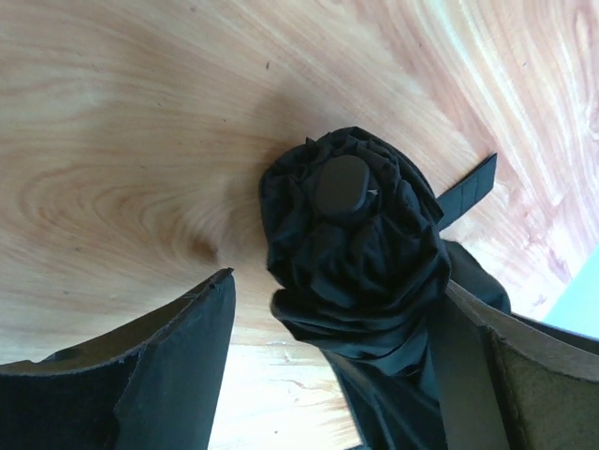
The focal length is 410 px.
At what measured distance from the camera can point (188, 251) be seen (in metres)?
0.14

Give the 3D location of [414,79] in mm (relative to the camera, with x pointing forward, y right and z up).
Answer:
(167, 49, 61)

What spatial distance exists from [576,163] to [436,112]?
0.25 m

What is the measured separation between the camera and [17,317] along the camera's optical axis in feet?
0.39

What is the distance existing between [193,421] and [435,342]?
0.244ft

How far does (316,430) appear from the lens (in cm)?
29.4

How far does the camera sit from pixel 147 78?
108 mm

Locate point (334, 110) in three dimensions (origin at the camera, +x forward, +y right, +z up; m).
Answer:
(0.150, 0.013, 0.043)

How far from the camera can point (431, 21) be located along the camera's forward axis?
15.6cm

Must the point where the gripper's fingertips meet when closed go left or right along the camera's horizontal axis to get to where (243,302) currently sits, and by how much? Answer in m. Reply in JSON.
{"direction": "left", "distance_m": 0.034}

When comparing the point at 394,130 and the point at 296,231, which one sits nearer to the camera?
the point at 296,231

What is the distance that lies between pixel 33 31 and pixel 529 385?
4.77 inches

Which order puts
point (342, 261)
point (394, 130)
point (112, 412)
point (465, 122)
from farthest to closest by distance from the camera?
point (465, 122), point (394, 130), point (342, 261), point (112, 412)

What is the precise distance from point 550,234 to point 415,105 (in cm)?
32.9

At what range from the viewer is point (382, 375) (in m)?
0.16

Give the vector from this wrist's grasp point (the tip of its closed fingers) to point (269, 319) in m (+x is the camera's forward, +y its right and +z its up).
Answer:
(0.042, -0.025, -0.025)

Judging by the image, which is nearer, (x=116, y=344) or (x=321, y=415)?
(x=116, y=344)

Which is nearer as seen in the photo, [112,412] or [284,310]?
[112,412]

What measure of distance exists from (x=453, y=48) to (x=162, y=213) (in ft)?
0.46

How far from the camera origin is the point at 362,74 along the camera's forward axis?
0.490 feet

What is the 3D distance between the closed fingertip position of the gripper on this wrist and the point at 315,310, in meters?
0.03

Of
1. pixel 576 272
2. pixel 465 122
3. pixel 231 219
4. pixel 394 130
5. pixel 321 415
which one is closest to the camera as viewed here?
pixel 231 219

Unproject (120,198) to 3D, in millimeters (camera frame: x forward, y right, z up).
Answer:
(120, -51, 8)

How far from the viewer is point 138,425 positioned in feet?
0.24

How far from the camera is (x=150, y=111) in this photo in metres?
0.11

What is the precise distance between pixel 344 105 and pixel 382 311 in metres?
0.08

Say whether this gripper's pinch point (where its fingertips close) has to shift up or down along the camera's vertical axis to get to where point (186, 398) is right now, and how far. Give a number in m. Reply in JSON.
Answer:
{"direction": "down", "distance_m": 0.023}
